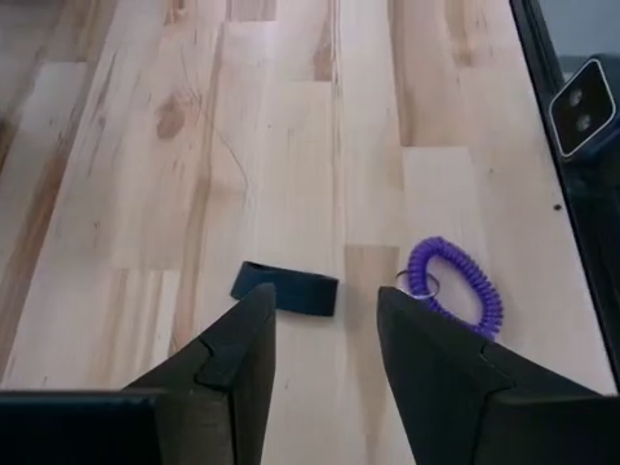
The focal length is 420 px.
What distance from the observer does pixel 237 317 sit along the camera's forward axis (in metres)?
0.084

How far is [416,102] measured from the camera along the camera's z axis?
0.292m

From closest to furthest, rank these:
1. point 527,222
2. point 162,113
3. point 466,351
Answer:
1. point 466,351
2. point 527,222
3. point 162,113

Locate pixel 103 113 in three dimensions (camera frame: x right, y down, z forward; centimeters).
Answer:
(-14.6, -8.5, 28.7)

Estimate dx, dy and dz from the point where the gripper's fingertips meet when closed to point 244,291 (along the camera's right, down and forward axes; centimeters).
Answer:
(-3.8, 1.1, 10.9)

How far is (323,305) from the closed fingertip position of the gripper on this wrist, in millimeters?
109

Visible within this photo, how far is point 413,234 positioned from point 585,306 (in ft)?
0.319

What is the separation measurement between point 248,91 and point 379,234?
14.0 centimetres

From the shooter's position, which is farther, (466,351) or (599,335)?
(599,335)

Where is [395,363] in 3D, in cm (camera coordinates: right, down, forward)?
(1.9, 2.9, 9.2)

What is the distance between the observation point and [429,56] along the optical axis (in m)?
0.311

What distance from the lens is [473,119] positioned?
0.937 feet

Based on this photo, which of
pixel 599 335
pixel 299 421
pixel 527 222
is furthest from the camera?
pixel 527 222

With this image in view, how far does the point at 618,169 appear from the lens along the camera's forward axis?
9.14 inches

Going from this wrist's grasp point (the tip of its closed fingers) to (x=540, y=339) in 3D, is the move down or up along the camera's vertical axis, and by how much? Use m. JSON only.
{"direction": "down", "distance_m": 0.036}

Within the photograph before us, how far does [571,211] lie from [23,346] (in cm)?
32.2

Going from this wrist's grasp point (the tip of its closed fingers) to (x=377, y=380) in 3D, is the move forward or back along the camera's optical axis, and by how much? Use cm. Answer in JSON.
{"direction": "forward", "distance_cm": 10.4}

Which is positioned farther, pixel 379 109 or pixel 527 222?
pixel 379 109

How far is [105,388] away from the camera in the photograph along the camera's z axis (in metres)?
0.210

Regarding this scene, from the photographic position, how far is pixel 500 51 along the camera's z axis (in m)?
0.313

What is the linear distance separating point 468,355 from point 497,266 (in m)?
0.189

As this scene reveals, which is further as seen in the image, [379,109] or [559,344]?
[379,109]

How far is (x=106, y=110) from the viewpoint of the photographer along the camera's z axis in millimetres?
288

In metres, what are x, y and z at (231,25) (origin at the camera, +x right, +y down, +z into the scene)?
(-0.062, -0.163, 0.325)

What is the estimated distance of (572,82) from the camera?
0.830 ft

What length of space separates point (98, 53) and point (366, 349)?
0.291 m
